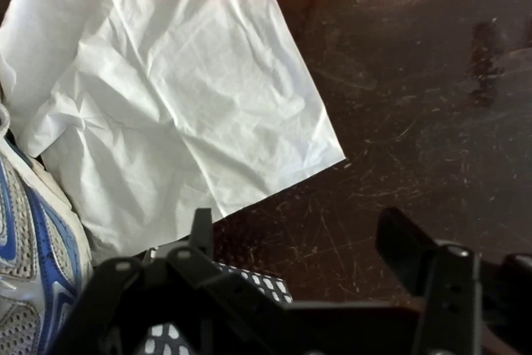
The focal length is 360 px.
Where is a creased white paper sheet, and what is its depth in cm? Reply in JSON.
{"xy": [178, 118], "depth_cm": 24.4}
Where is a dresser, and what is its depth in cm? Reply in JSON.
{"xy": [410, 147], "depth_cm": 27.0}
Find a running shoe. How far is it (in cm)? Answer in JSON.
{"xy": [11, 222], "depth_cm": 20.8}
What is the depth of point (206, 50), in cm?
24.3
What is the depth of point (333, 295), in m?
0.29
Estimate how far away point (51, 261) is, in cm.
22.3
